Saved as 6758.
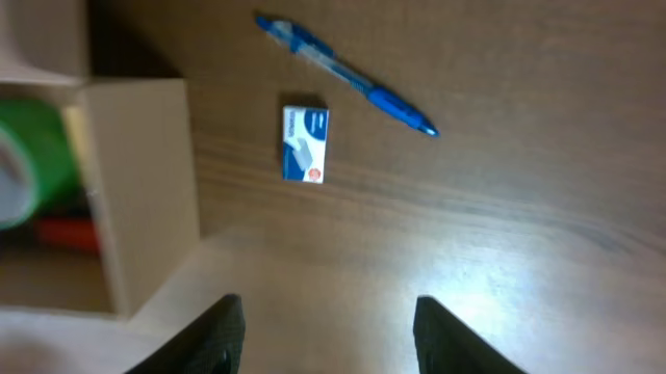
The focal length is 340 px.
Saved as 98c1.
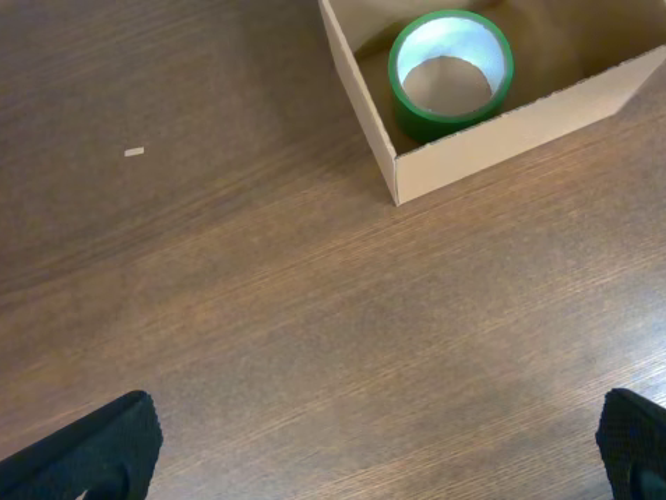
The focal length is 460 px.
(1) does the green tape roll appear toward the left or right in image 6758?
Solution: Left
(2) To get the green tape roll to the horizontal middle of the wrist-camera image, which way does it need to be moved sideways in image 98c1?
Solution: Left
